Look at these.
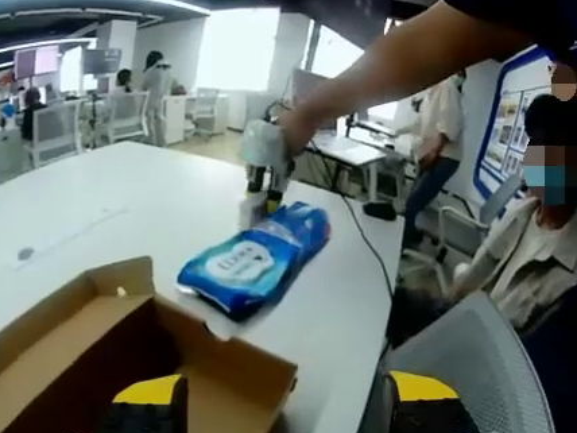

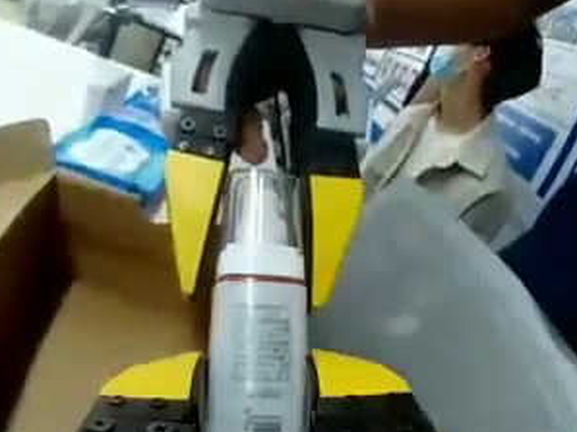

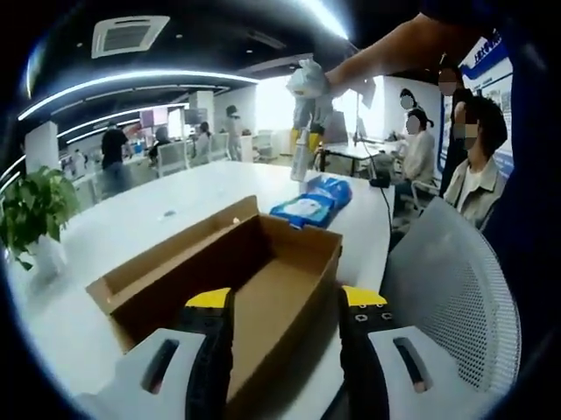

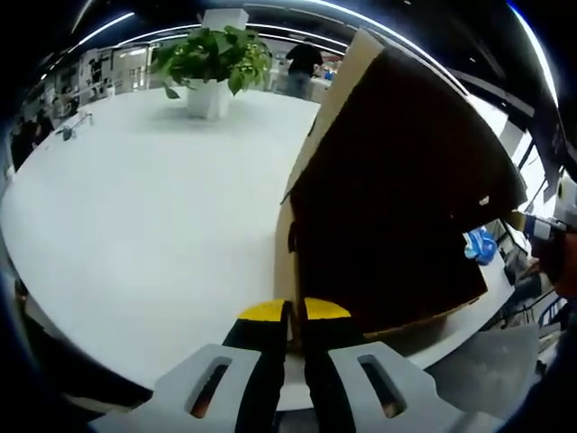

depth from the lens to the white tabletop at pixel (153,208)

0.2 m.

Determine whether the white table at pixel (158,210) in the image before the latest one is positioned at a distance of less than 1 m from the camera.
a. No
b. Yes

b

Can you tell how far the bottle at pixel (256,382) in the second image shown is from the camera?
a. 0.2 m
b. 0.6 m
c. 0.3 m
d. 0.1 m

d

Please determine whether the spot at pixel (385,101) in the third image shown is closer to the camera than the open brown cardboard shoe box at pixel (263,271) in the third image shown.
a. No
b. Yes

a

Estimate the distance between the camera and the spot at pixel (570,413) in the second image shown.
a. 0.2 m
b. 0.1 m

a

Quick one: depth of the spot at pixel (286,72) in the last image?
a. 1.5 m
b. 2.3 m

b

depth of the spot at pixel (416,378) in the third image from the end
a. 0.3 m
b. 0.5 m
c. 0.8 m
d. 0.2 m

a

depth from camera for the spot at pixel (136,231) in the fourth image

0.2 m.

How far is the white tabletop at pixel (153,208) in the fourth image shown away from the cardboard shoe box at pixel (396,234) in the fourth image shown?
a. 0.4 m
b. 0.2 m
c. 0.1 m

a

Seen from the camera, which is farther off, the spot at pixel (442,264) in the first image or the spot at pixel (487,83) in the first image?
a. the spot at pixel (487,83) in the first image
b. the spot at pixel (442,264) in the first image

a

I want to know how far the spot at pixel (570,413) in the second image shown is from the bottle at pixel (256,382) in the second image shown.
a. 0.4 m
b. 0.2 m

b

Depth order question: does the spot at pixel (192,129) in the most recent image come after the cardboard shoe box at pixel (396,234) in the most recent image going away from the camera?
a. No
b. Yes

b

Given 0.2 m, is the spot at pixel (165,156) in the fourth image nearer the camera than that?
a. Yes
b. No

b

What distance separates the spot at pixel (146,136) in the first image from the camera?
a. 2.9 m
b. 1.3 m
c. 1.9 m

a

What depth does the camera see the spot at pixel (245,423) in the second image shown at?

0.1 m.

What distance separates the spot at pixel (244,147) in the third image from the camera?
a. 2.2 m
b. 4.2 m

b

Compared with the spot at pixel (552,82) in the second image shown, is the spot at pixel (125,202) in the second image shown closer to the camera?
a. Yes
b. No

a

